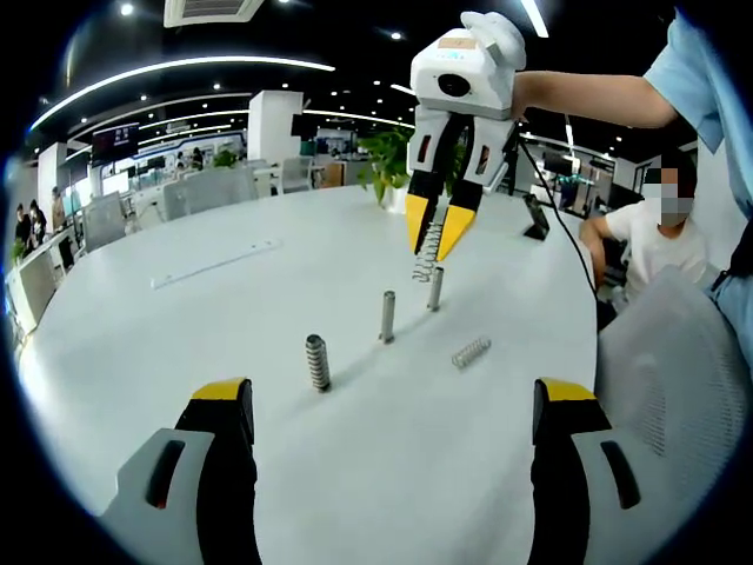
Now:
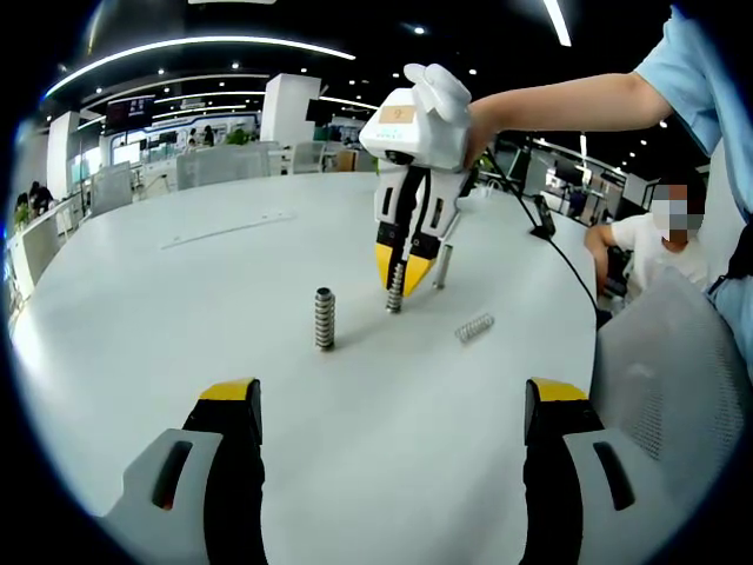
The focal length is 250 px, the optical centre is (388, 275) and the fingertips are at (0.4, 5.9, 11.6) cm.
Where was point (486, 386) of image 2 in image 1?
[485, 412]
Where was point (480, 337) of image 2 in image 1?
[477, 360]
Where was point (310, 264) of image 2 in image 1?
[303, 297]
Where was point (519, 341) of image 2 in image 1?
[518, 357]
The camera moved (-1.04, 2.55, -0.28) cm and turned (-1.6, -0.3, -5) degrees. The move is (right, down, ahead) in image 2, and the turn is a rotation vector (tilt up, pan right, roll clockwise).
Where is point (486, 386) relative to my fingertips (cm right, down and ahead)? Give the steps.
Same point in image 1: (485, 412)
Lens distortion: too large to triangulate
Depth ≈ 19.0 cm
Right of the camera ≈ 8.6 cm
Down from the camera ≈ 9.7 cm
Offset = (right, down, depth) − fingertips = (8.6, 9.7, 19.0) − (0.4, 5.9, 11.6) = (8.2, 3.8, 7.4) cm
Between the fingers? no
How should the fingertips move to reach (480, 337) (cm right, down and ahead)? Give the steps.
Same point in image 1: (477, 360)
Lens distortion: too large to triangulate
Depth ≈ 24.8 cm
Right of the camera ≈ 9.8 cm
Down from the camera ≈ 6.5 cm
Offset = (right, down, depth) − fingertips = (9.8, 6.5, 24.8) − (0.4, 5.9, 11.6) = (9.4, 0.6, 13.2) cm
Between the fingers? no
